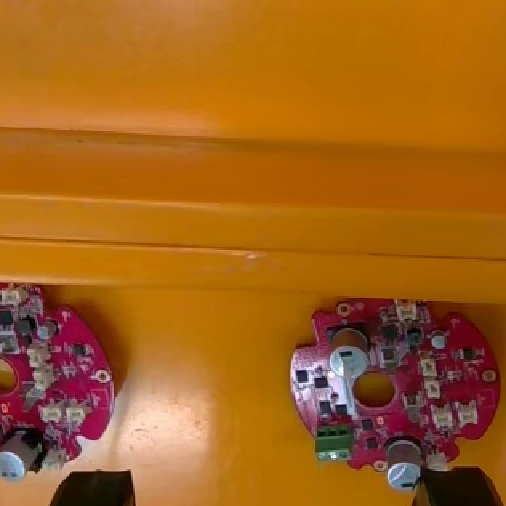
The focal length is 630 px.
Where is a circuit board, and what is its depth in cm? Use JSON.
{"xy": [361, 380], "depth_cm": 28.1}
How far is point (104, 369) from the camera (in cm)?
26.6
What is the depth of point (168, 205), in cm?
19.2
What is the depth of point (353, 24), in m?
0.240
